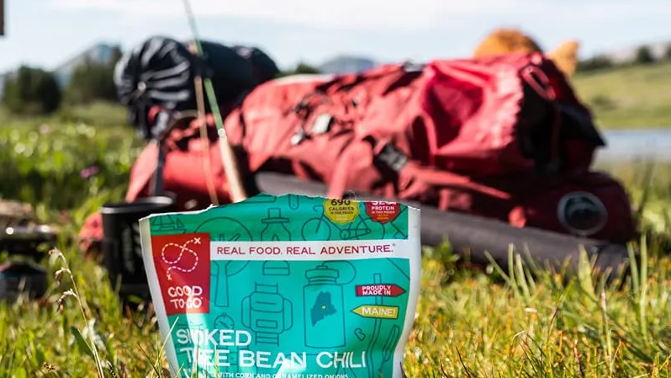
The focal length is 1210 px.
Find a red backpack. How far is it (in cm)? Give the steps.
Location: (417, 141)
Endpoints: (148, 150), (594, 150)
Apparent size = 594 - 148 = 446 px
Actual size ~ 68.3 cm
Distance = focal length * actual size / apparent size = 1210 * 68.3 / 446 = 185.3 cm
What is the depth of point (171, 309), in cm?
122.8
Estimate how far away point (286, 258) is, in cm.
121.2
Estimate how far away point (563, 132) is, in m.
1.850
